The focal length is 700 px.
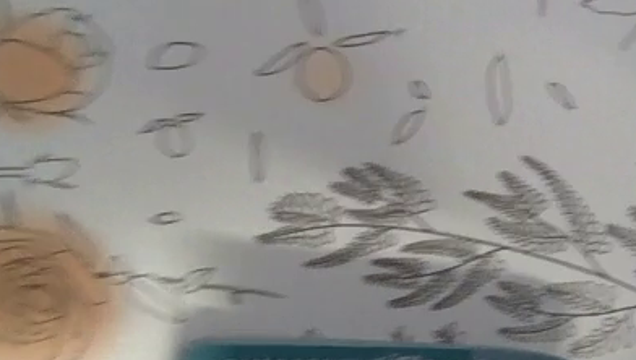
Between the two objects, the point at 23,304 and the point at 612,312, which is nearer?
the point at 23,304

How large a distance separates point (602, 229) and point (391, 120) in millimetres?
52

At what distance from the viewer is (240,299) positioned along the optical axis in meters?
0.128

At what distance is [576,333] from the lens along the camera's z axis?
0.481 feet

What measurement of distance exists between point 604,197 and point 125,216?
95 millimetres

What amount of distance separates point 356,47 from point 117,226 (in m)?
0.052

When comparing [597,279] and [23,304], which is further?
[597,279]

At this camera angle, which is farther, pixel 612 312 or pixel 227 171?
pixel 612 312

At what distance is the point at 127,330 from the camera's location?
0.124 m

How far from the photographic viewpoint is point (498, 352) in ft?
0.467

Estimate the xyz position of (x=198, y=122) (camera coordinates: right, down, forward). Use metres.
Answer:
(-0.020, -0.010, 0.123)

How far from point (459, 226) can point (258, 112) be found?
4.5 centimetres

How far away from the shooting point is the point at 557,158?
5.53 inches

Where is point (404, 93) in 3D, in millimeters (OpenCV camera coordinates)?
(16, -16, 131)

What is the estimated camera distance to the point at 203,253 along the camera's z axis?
12.6 cm

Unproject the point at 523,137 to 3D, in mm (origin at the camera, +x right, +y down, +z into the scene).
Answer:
(40, -8, 138)

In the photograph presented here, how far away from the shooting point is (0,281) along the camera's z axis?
0.118 metres

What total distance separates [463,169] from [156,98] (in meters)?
0.058

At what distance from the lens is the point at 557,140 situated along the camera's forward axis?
0.140 metres

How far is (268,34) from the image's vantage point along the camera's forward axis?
4.89 inches

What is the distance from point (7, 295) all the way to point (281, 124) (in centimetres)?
5.5
